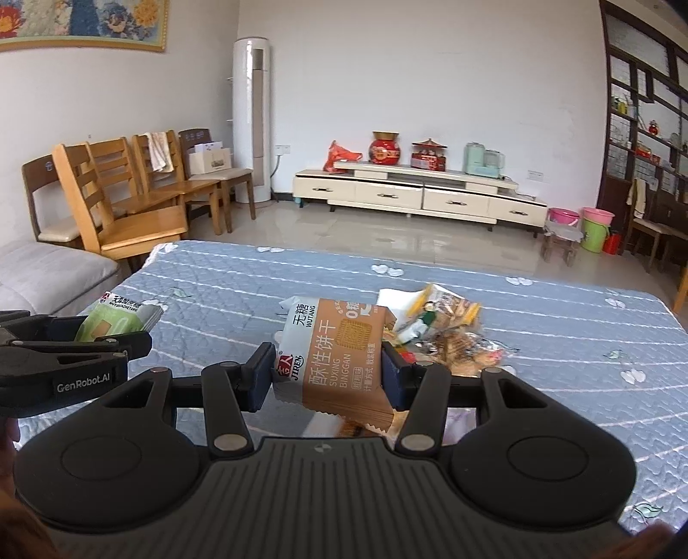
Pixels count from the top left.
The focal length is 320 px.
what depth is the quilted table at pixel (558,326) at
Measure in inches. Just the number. 16.8
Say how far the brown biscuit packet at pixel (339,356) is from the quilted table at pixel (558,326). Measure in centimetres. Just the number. 49.6
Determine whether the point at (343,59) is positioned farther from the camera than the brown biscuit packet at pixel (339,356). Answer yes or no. Yes
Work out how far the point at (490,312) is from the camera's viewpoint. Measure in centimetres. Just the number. 47.3
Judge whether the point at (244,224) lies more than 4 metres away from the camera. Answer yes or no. No
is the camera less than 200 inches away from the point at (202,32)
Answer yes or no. Yes
